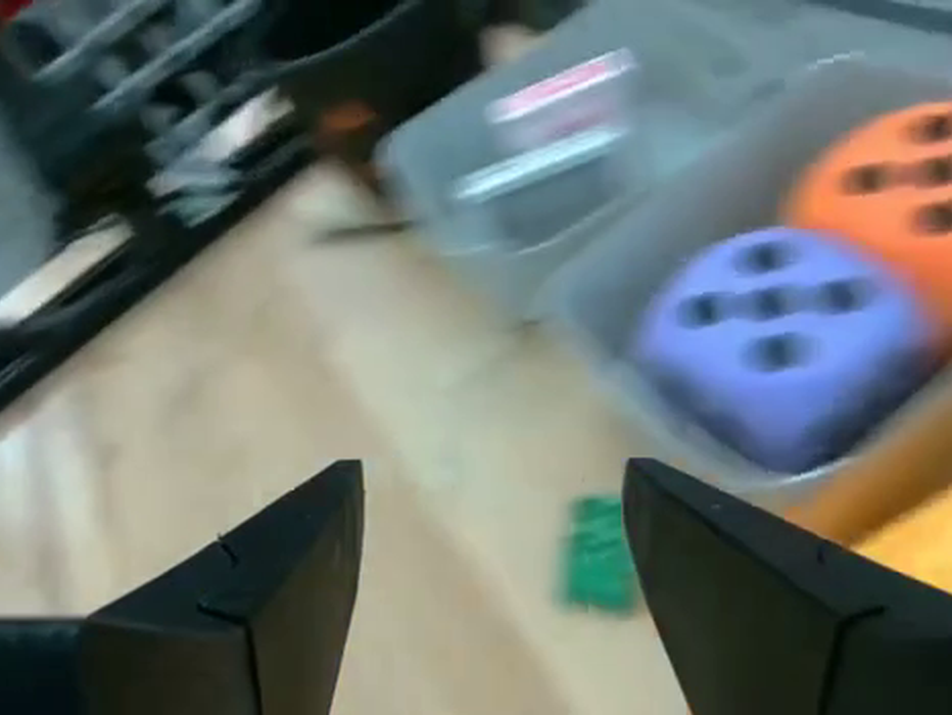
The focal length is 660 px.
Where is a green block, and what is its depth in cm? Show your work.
Position in the image: (599, 562)
Edges: (601, 497), (601, 607)
Apparent size = 607 - 497 = 110 px
True size ≈ 4.7 cm
Distance = focal length × true size / apparent size = 660 × 4.7 / 110 = 28.2 cm
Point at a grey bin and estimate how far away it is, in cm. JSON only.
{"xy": [718, 201], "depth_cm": 31.7}
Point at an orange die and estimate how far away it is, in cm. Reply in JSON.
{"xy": [944, 186], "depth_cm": 24.2}
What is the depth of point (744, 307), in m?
0.25
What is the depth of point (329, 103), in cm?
43.2
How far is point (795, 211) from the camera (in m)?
0.28
